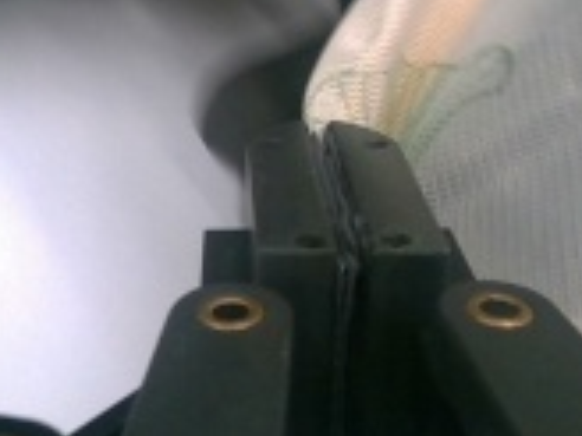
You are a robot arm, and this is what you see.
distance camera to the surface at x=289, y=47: 250 mm
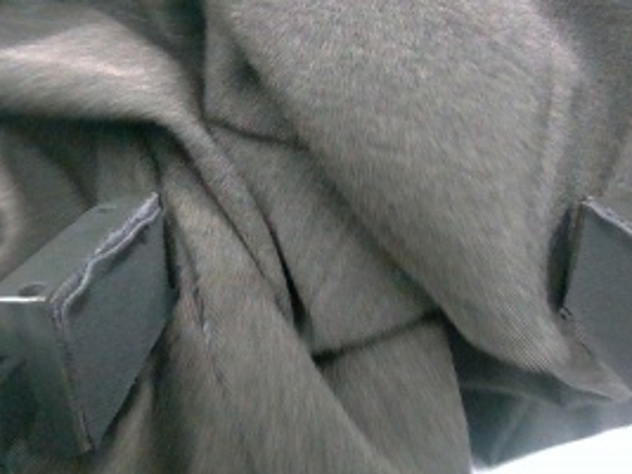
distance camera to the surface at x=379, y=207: 96 mm
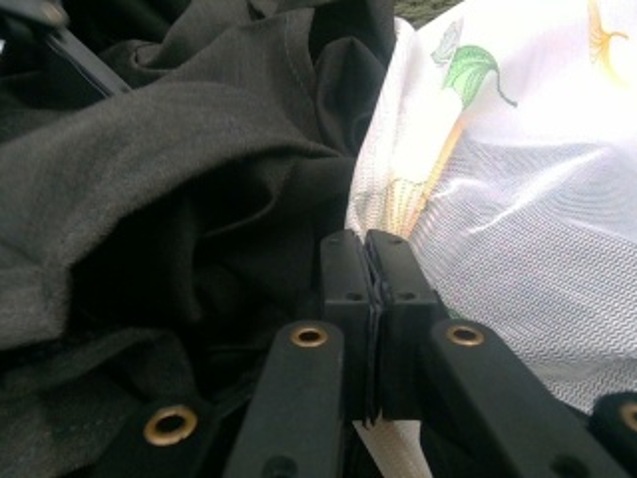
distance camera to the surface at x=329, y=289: 87 mm
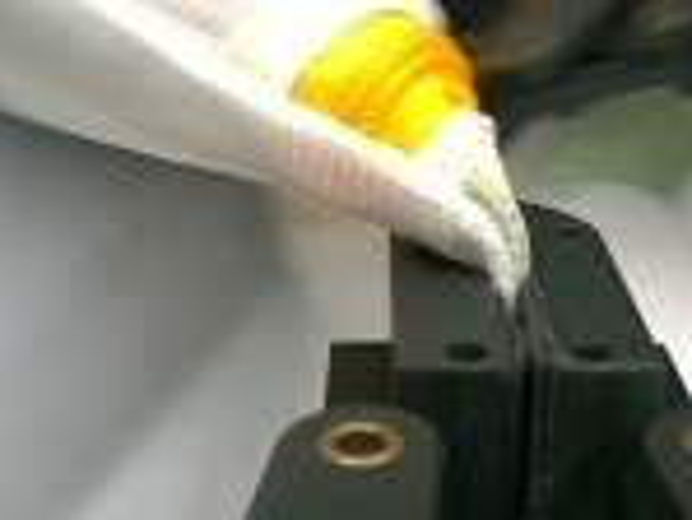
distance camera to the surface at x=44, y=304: 183 mm
